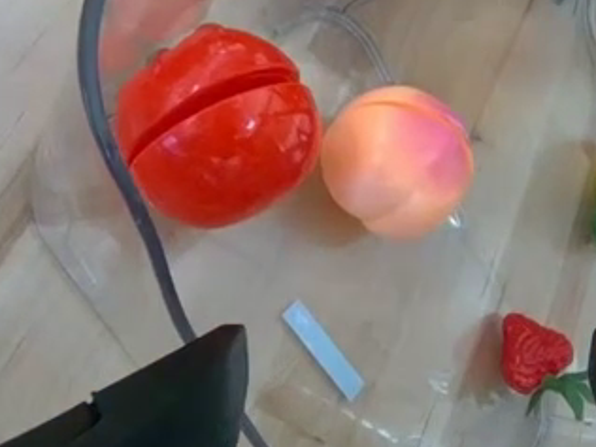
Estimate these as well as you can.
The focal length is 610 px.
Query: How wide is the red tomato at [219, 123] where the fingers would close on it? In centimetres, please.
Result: About 5.0 centimetres, judging by the image.
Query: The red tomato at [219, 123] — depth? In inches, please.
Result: About 5.9 inches.
